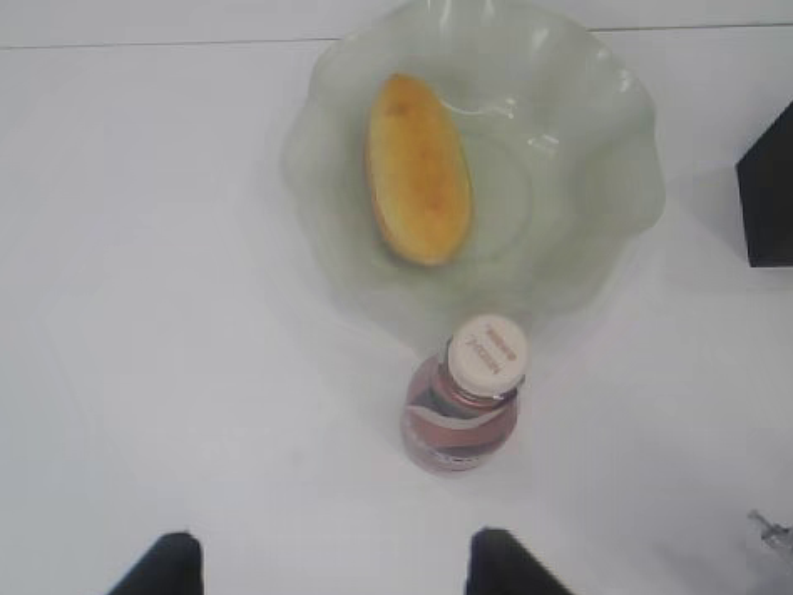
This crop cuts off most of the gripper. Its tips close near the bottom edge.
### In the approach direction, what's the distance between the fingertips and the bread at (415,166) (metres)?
Around 0.377 metres.

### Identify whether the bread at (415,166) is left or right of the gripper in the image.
Right.

